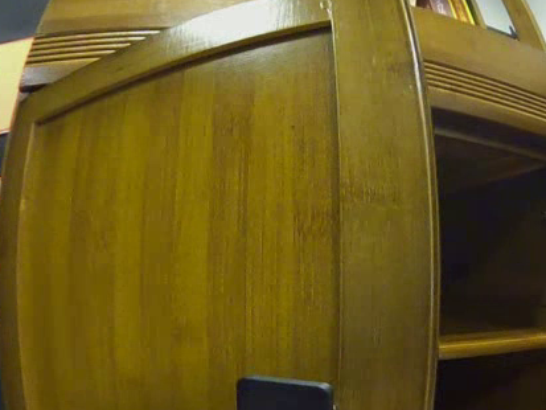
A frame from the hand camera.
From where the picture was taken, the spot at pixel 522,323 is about 443 millimetres away.
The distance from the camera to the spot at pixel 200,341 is 166 millimetres.
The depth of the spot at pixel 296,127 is 176 millimetres.
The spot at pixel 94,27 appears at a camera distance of 306 millimetres.
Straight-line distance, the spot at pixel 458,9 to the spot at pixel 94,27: 583 millimetres.
